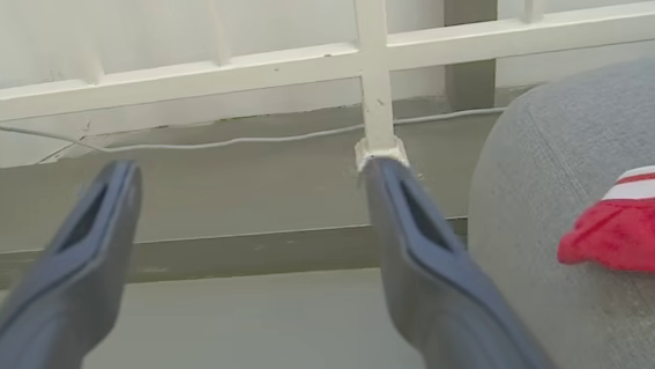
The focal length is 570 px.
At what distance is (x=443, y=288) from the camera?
0.281 feet

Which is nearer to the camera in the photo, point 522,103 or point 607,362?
point 607,362

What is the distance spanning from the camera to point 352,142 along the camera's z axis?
3.012 feet

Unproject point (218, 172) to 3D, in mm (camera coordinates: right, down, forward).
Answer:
(-171, -17, 883)

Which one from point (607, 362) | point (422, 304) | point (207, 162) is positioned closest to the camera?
point (422, 304)

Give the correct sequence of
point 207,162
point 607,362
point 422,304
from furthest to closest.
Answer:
point 207,162 > point 607,362 > point 422,304

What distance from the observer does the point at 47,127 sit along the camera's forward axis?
963 millimetres

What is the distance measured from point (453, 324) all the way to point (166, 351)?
2.225 ft

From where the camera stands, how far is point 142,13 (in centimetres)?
95.4

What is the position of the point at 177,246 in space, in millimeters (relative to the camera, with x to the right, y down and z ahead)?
(-205, 87, 764)

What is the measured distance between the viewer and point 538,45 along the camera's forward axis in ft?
2.496

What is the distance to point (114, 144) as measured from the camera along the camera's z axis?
100.3 cm

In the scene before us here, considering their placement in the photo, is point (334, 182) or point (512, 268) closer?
point (512, 268)

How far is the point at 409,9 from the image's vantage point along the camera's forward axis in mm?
996

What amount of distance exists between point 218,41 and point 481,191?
40.8 cm

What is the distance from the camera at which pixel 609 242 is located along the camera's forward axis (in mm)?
313

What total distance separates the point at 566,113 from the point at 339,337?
0.381 metres

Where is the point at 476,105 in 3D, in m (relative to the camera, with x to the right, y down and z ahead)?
(0.247, -0.134, 0.996)

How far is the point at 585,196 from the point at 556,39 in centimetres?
44.0

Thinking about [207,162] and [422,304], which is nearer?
[422,304]

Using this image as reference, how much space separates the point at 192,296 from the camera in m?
0.768

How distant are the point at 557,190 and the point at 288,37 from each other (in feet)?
2.229

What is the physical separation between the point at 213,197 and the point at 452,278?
2.524ft
